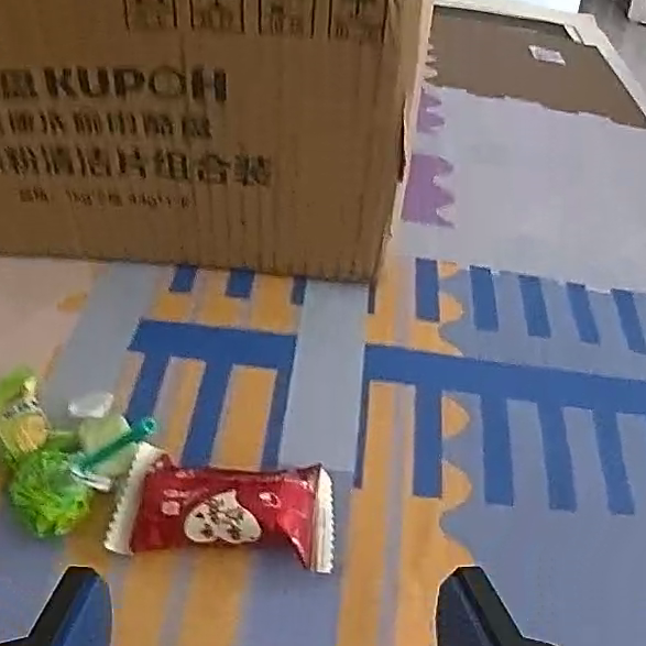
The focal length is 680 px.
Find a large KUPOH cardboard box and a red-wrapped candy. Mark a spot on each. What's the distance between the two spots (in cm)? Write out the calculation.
Large KUPOH cardboard box: pixel (139, 59), depth ~ 19.8 cm
Red-wrapped candy: pixel (168, 506), depth ~ 18.9 cm
Difference in the image plane ~ 14.2 cm
Depth difference = 19.8 - 18.9 = 0.9 cm
Straight-line distance = sqrt(difference in the image plane**2 + depth difference**2) = sqrt(14.2**2 + 0.9**2) = 14.2 cm
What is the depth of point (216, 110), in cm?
21.2
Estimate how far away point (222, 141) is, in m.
0.22
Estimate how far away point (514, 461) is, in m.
0.22
